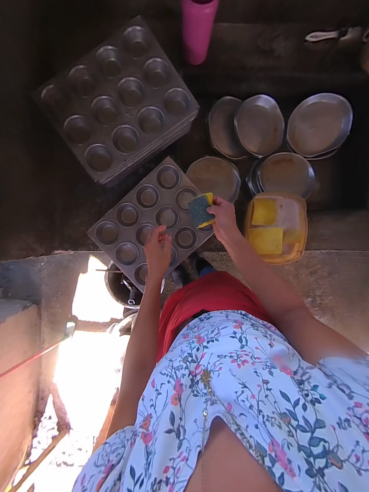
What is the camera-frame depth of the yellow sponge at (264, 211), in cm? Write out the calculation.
Edges: (264, 197), (264, 226)
Real size across the view ≈ 8.6 cm
Apparent size = 226 − 197 = 29 px
Focal length ≈ 170 px
Distance = focal length × real size / apparent size = 170 × 8.6 / 29 = 50.4 cm
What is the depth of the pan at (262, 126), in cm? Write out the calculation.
Edges: (259, 94), (259, 157)
Real size across the view ≈ 22.9 cm
Apparent size = 157 − 94 = 63 px
Distance = focal length × real size / apparent size = 170 × 22.9 / 63 = 61.8 cm
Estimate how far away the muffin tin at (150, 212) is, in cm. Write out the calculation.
Edges: (115, 265), (197, 189)
Real size across the view ≈ 34.3 cm
Apparent size = √((197 − 115)² + (265 − 189)²) = 112 px
Distance = focal length × real size / apparent size = 170 × 34.3 / 112 = 52.1 cm
